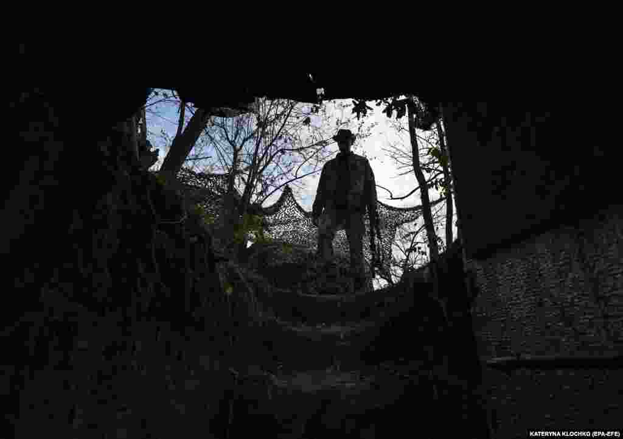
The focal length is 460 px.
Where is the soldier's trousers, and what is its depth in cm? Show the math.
Pixel: (352, 233)
Endpoints: (329, 208), (361, 276)
Span in pixels = sqrt((361 - 329)^2 + (276 - 208)^2) = 75 px
Actual span ≈ 81.1 cm
Distance from the camera = focal length * actual span / span in pixels = 460 * 81.1 / 75 = 497.4 cm
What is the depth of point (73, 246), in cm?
162.8
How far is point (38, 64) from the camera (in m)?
1.498
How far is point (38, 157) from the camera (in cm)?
150.0
